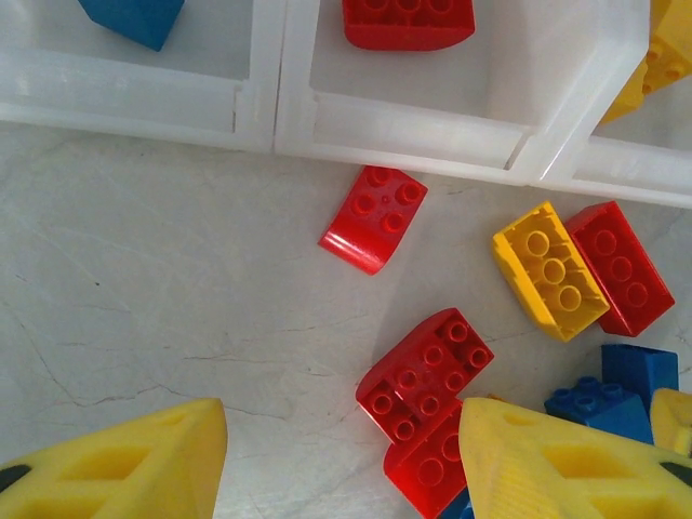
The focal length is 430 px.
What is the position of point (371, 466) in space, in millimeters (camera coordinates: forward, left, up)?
(209, -16, -102)

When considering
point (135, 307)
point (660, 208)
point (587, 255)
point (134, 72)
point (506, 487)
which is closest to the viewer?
point (506, 487)

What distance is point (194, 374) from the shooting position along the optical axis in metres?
0.196

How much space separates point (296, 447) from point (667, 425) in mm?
153

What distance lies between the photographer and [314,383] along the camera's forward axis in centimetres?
20.6

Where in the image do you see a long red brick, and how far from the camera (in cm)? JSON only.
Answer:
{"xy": [620, 267], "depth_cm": 21.7}

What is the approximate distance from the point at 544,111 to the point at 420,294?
100 mm

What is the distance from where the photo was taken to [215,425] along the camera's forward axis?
0.086m

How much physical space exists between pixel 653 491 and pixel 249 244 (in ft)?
0.571

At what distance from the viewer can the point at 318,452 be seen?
0.672ft

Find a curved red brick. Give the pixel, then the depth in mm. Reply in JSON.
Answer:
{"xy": [374, 218], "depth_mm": 195}

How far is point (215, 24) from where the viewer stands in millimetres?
202

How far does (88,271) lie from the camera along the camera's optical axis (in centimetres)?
19.0

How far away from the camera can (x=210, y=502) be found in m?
0.083

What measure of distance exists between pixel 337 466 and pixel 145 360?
0.104m

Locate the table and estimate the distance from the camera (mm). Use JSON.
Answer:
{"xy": [162, 270], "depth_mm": 196}

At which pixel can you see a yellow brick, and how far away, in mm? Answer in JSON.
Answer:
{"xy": [549, 270], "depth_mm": 213}

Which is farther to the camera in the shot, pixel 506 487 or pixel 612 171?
pixel 612 171

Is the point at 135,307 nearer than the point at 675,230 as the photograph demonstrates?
Yes

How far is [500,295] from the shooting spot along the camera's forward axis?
0.226 metres

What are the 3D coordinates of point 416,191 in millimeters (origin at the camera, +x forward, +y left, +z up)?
(197, -36, 32)
